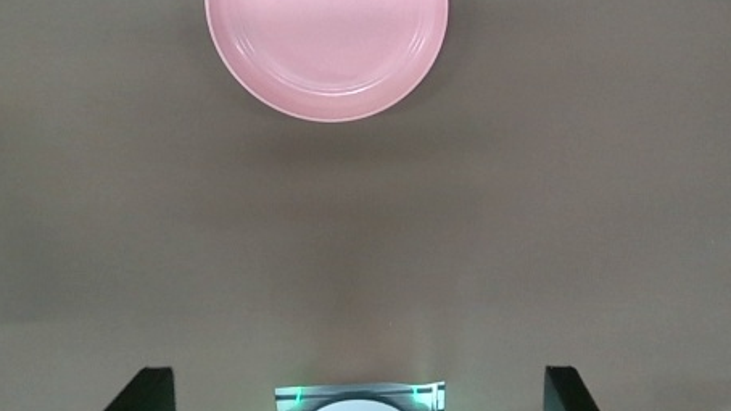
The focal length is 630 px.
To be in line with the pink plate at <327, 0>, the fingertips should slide 2 inches left.
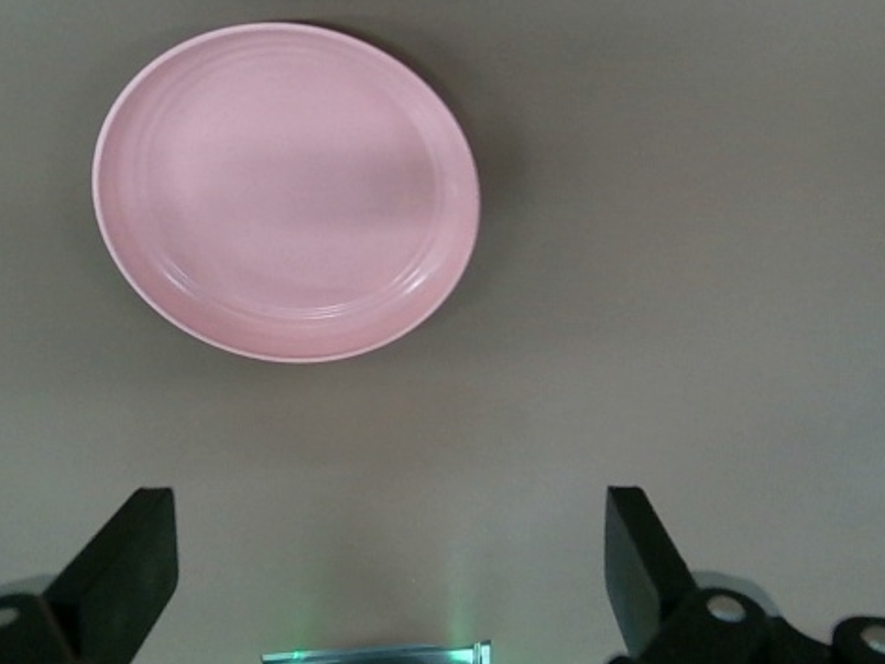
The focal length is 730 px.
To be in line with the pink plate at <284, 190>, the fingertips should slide 3 inches left.
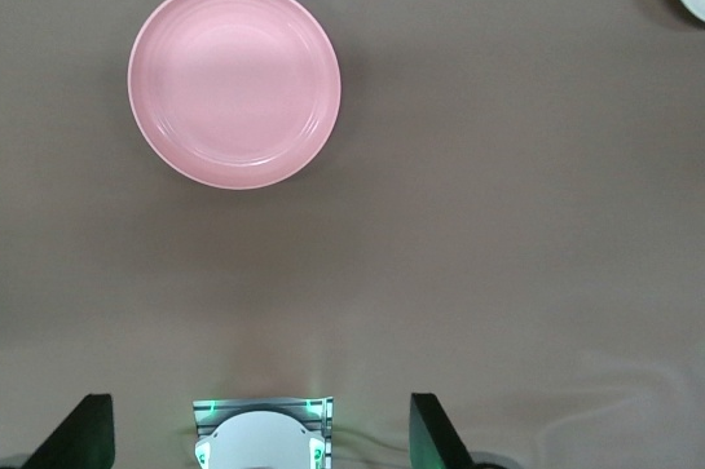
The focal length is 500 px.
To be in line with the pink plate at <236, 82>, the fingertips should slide 2 inches left.
